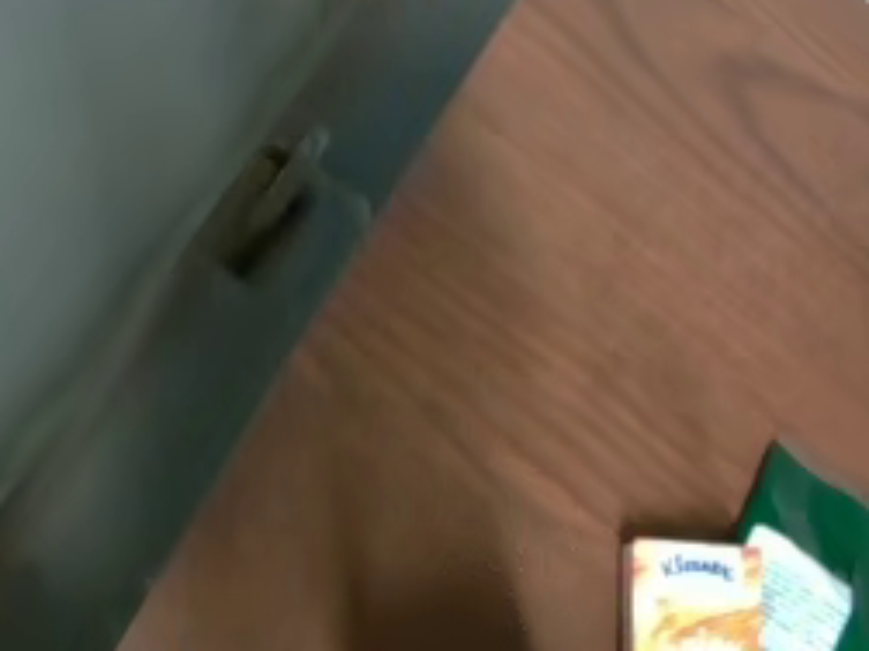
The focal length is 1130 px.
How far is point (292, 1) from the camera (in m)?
0.445
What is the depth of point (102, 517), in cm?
12.3
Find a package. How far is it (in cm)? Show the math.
Location: (694, 580)
Opposite edges: (628, 644), (759, 644)
Size in pixels = 759 - 628 = 131 px
Real size ≈ 5.0 cm
Distance = focal length * real size / size in pixels = 1130 * 5.0 / 131 = 43.1 cm
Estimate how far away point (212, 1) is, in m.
0.434
